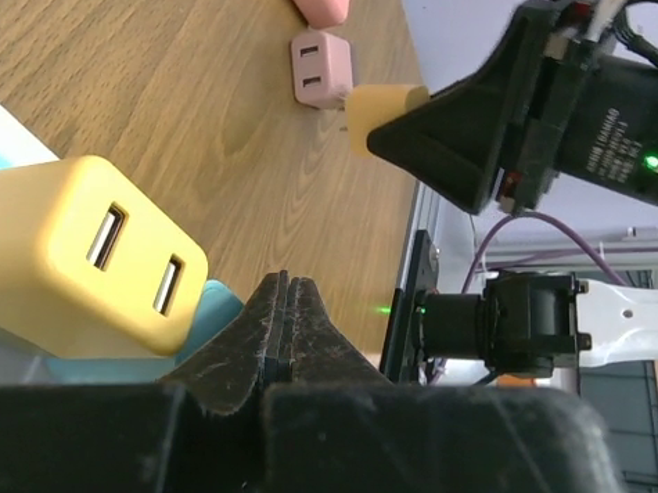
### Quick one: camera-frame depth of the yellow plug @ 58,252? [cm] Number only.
8.4

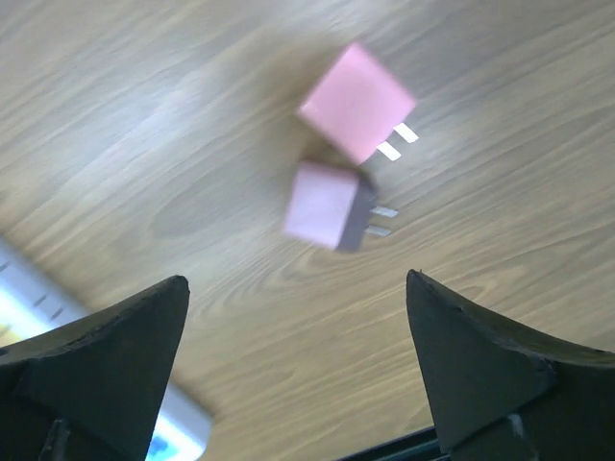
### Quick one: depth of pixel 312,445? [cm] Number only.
32.9

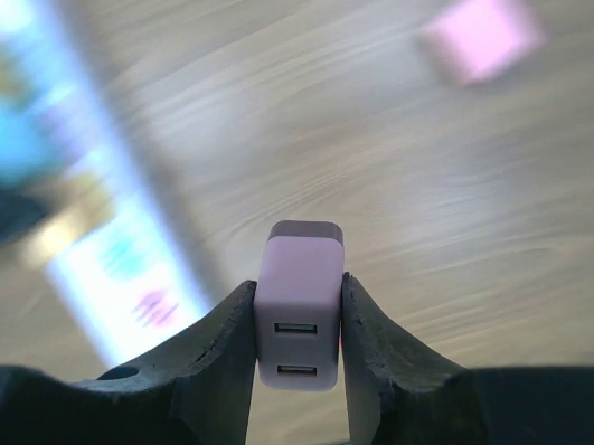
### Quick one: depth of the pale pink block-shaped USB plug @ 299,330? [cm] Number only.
9.7

